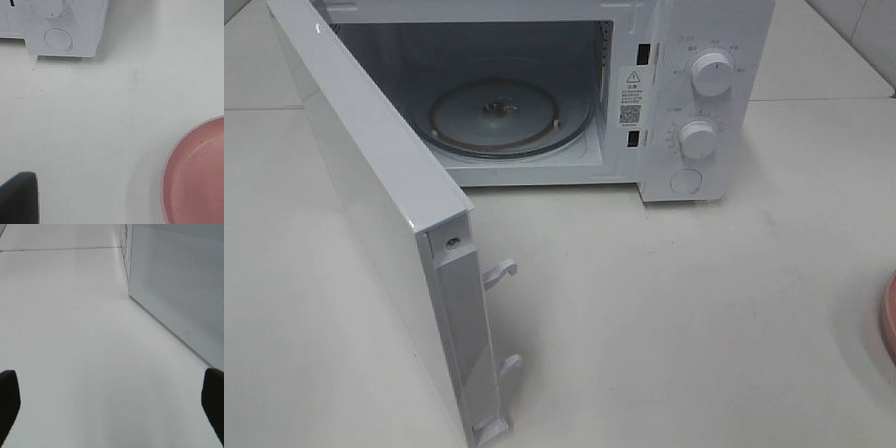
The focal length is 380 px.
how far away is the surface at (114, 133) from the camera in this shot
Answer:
roughly 0.441m
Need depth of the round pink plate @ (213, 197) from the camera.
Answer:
roughly 0.371m
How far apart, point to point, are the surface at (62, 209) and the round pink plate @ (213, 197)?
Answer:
roughly 0.147m
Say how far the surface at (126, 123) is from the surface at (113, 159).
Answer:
roughly 0.054m
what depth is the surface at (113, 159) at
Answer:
roughly 0.416m
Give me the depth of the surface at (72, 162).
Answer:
roughly 0.418m
